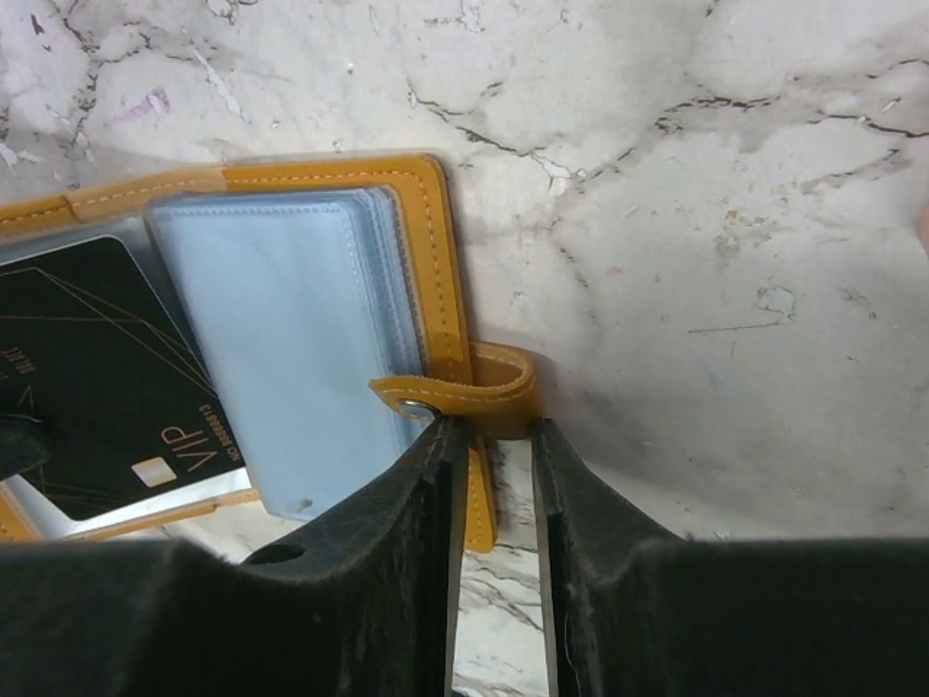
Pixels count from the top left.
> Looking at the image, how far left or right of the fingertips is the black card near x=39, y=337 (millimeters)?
107 mm to the left or so.
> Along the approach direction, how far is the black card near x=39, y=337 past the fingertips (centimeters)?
Approximately 1.5 cm.
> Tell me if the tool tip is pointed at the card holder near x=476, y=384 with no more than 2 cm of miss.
yes
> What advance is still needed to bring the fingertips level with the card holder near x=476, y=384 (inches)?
0.3 in.
